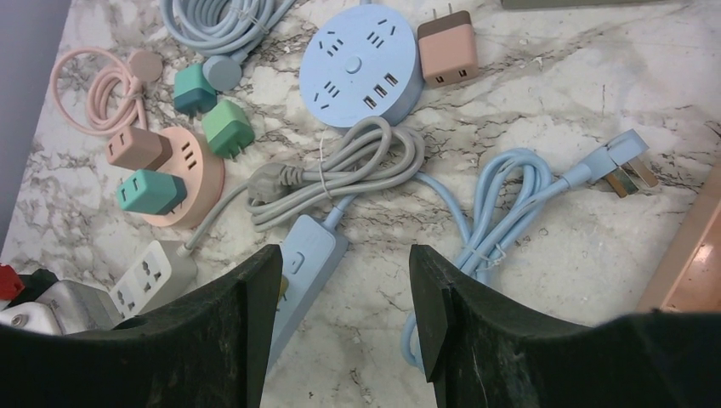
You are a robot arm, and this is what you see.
How far past the fingertips, in the pointing direction, is the pink adapter @ (173,153)? A rough figure will do.

211 mm

Checking alignment with the pink adapter @ (173,153): does the arm go left or right?

left

What's the remaining forward stroke to the green adapter @ (226,125)? A rough figure will do.

213 mm

Figure out the distance from the fingertips to the round blue socket hub @ (361,76). A rough figure will do.

197 mm

Should the end effector go left or right so it's aligned with the green adapter @ (226,125)?

left

